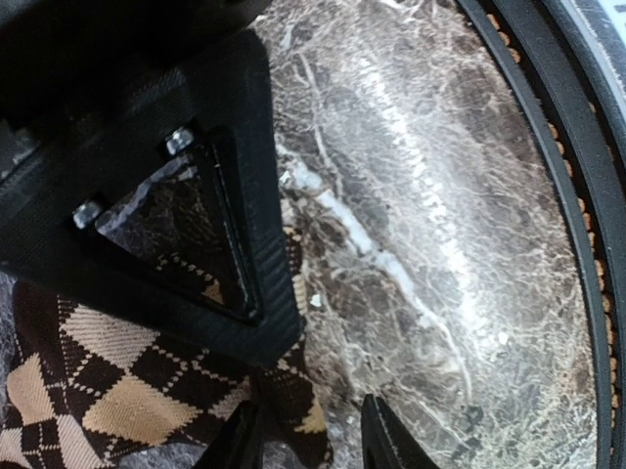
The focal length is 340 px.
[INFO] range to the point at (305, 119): 108 mm
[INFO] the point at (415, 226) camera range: 106 mm
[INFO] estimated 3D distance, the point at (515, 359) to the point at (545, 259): 39 mm
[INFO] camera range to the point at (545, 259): 103 mm
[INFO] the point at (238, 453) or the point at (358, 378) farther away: The point at (358, 378)
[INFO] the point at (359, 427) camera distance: 109 mm
